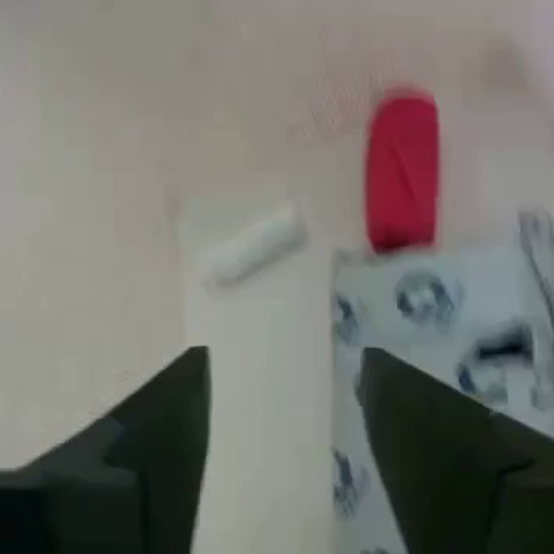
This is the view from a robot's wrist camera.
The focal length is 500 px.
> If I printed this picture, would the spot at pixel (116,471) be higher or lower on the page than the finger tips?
Lower
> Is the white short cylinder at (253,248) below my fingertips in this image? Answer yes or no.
No
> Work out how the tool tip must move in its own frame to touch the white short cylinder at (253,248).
Left 0.3 cm, down 4.4 cm and forward 24.4 cm
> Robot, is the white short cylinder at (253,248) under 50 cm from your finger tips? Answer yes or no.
Yes
